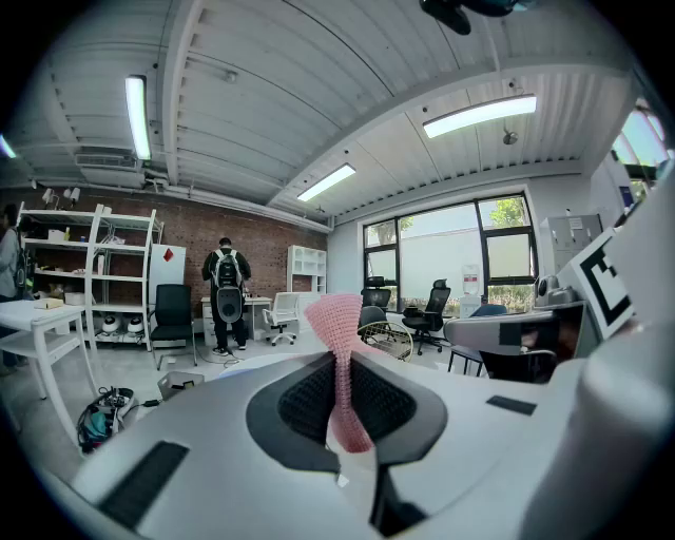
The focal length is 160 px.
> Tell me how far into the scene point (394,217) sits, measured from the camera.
10.6 feet
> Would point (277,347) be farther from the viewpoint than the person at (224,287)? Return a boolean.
true
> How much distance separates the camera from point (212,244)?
7.9 feet
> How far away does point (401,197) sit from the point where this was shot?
9.2 feet
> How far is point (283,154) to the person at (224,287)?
6.5 feet
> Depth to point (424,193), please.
8.2 feet
